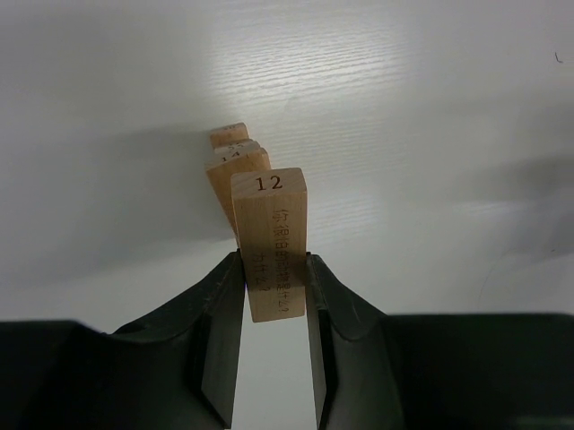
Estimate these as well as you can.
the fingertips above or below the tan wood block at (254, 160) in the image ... below
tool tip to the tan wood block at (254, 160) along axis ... 3cm
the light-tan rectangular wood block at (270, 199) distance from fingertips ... 4cm
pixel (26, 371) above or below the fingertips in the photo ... below
